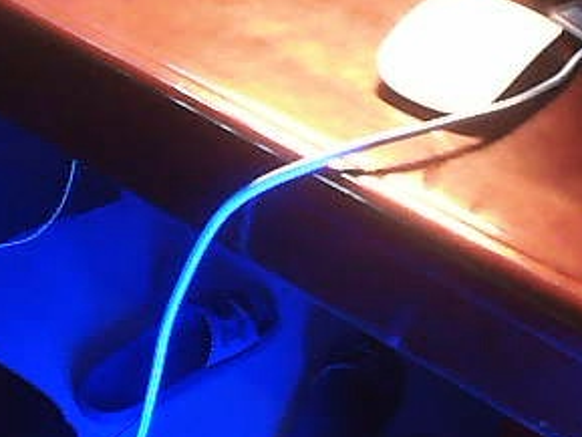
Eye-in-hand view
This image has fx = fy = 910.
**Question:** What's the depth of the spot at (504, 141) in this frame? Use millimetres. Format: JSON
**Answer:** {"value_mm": 362}

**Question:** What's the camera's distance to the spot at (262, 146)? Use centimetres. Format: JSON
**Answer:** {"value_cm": 34.6}

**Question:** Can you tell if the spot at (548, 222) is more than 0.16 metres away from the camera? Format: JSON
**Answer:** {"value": true}

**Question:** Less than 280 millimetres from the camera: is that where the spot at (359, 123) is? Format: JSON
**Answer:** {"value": false}

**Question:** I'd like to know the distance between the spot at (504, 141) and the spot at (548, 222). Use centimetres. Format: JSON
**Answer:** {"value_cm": 4.9}

